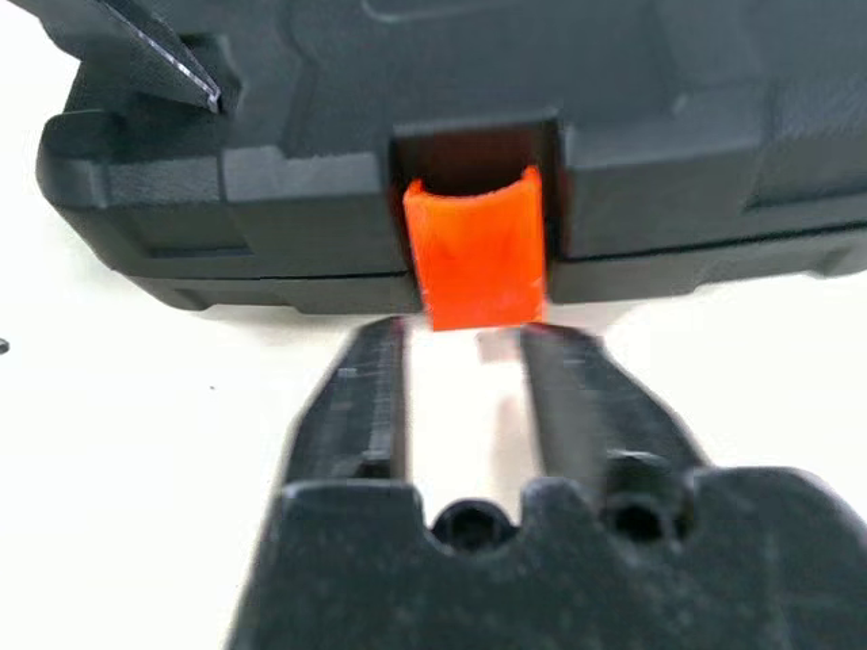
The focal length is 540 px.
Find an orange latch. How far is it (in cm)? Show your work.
Location: (477, 244)
Edge pixels: (414, 259), (543, 243)
Apparent span = sqrt((543 - 414)^2 + (259 - 243)^2) = 130 px
Physical span: about 2.9 cm
Distance = focal length * physical span / apparent span = 540 * 2.9 / 130 = 12.0 cm
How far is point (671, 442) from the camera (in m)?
0.07
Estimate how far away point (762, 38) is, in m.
0.11
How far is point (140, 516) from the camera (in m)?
0.14
